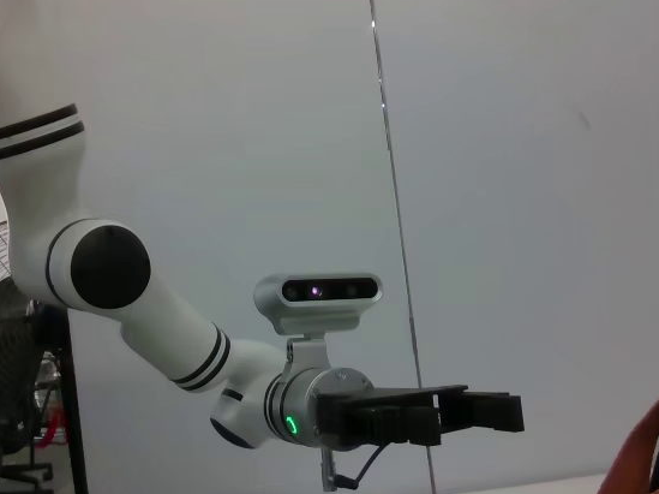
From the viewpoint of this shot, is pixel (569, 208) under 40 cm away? Nope
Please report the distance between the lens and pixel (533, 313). The depth is 83.4 cm.
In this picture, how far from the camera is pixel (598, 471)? Somewhere near 83.6 cm.
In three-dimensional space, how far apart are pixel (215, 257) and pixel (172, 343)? Estimated: 24.8 cm.
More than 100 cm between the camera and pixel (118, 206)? Nope
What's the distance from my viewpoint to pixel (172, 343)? 58.0 cm from the camera.
